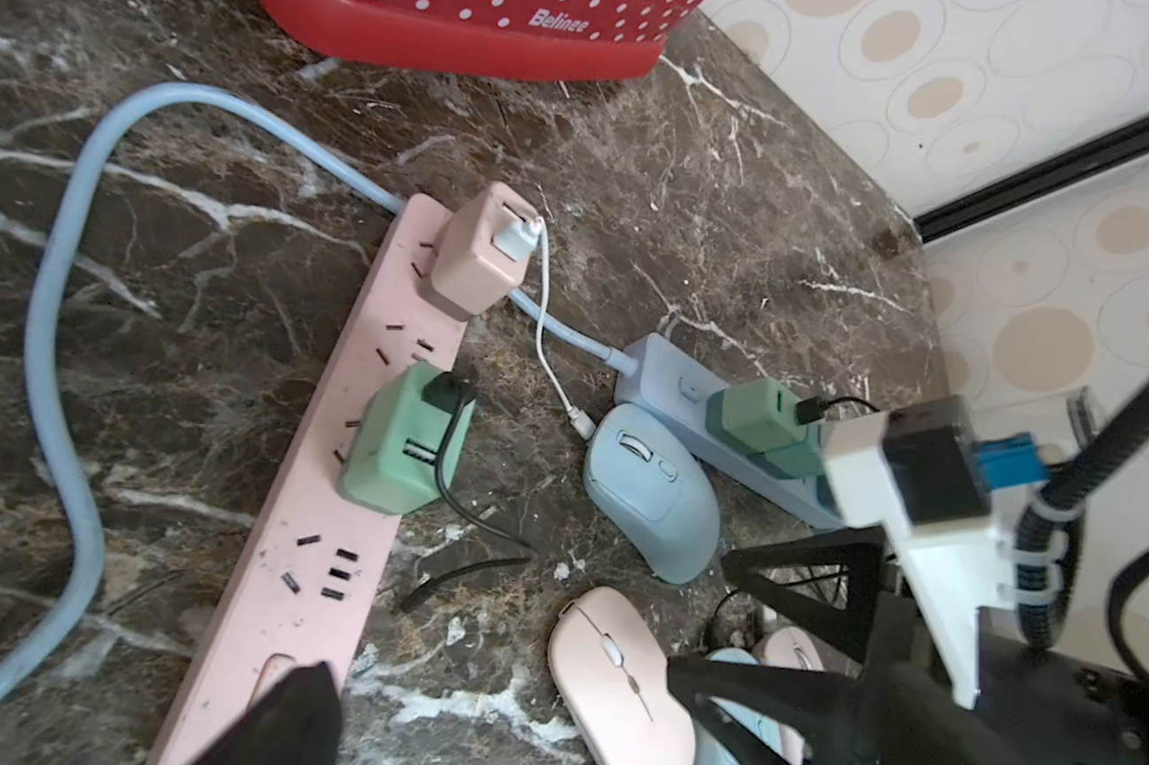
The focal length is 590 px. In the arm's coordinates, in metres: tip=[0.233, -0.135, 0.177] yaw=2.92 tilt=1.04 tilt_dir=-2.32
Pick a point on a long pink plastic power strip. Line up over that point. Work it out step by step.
Long pink plastic power strip: pixel (318, 560)
Spot straight below the gripper: (297, 650)
Gap right in the picture ≈ -0.005 m, after correcting for the viewing angle (in raw pixels, the point is right of the landing spot)
Gap up in the picture ≈ 0.029 m
Picture right, in the arm's axes = (cos(yaw), sin(yaw)) = (cos(2.92), sin(2.92)) = (-0.976, 0.220)
Picture up, in the arm's axes = (-sin(yaw), cos(yaw)) = (-0.220, -0.976)
Move = gap right × picture right + gap up × picture up = -0.005 × (-0.976, 0.220) + 0.029 × (-0.220, -0.976) = (-0.002, -0.029) m
Target = tip + move = (0.233, -0.135) + (-0.002, -0.029) = (0.231, -0.164) m
Distance to move = √((-0.002)² + (-0.029)²) = 0.029 m
Already lined up (within 0.02 m)? 0.029 ≥ 0.02, so no
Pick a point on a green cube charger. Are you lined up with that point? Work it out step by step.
Green cube charger: pixel (402, 446)
Spot straight below the gripper: (297, 650)
Gap right in the picture ≈ 0.002 m
Gap up in the picture ≈ 0.059 m
Picture right, in the arm's axes = (cos(yaw), sin(yaw)) = (cos(2.92), sin(2.92)) = (-0.976, 0.220)
Picture up, in the arm's axes = (-sin(yaw), cos(yaw)) = (-0.220, -0.976)
Move = gap right × picture right + gap up × picture up = 0.002 × (-0.976, 0.220) + 0.059 × (-0.220, -0.976) = (-0.015, -0.057) m
Target = tip + move = (0.233, -0.135) + (-0.015, -0.057) = (0.218, -0.192) m
Distance to move = √((-0.015)² + (-0.057)²) = 0.059 m
Lined up (within 0.02 m)? 0.059 ≥ 0.02, so no
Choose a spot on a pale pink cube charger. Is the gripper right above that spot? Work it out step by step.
Pale pink cube charger: pixel (481, 261)
Spot straight below the gripper: (297, 650)
Gap right in the picture ≈ 0.026 m
Gap up in the picture ≈ 0.131 m
Picture right, in the arm's axes = (cos(yaw), sin(yaw)) = (cos(2.92), sin(2.92)) = (-0.976, 0.220)
Picture up, in the arm's axes = (-sin(yaw), cos(yaw)) = (-0.220, -0.976)
Move = gap right × picture right + gap up × picture up = 0.026 × (-0.976, 0.220) + 0.131 × (-0.220, -0.976) = (-0.054, -0.122) m
Target = tip + move = (0.233, -0.135) + (-0.054, -0.122) = (0.179, -0.257) m
Distance to move = √((-0.054)² + (-0.122)²) = 0.133 m
Lined up (within 0.02 m)? 0.133 ≥ 0.02, so no
